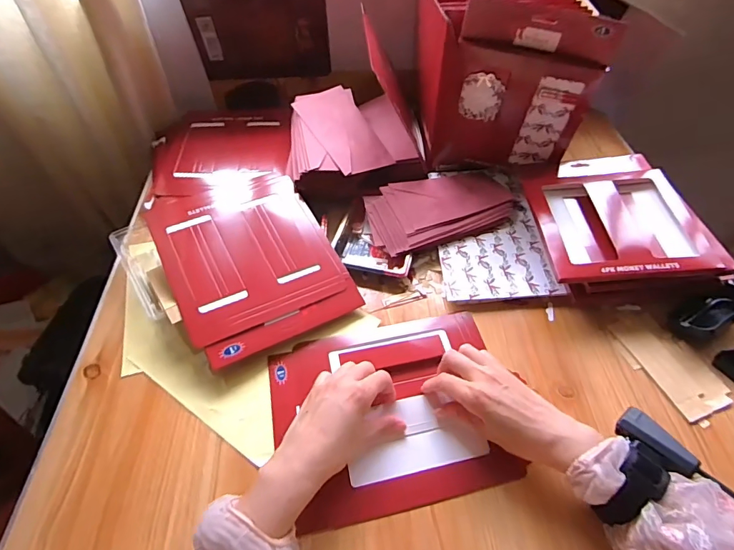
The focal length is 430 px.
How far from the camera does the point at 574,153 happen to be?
29.63 inches

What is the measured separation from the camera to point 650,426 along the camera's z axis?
1.299 feet

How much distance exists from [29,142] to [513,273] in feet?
2.83

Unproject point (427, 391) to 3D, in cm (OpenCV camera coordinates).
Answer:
(6.6, 12.6, 46.1)

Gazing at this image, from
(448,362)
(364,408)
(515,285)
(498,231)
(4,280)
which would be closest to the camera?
(364,408)

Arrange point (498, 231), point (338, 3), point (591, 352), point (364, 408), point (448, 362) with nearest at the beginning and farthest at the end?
point (364, 408), point (448, 362), point (591, 352), point (498, 231), point (338, 3)

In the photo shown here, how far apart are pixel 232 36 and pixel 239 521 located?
2.468 feet

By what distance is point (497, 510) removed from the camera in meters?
0.40

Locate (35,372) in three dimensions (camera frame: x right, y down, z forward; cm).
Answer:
(-67.0, 19.8, 89.6)

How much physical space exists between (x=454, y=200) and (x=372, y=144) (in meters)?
0.15

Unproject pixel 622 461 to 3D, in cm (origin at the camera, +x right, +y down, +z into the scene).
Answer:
(21.8, 15.9, 35.7)

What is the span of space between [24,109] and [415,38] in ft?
2.21

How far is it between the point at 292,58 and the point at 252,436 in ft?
2.15

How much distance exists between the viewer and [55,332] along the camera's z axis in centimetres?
94.2

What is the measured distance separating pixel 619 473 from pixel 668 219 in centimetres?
37.3

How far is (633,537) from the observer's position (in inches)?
13.33

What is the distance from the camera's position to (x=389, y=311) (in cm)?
55.2

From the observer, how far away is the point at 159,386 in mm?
496

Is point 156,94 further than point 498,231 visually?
Yes

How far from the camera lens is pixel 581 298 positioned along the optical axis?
0.55 meters

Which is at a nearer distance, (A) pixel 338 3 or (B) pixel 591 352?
(B) pixel 591 352

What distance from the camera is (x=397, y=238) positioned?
58.7cm

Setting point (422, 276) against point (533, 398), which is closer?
point (533, 398)
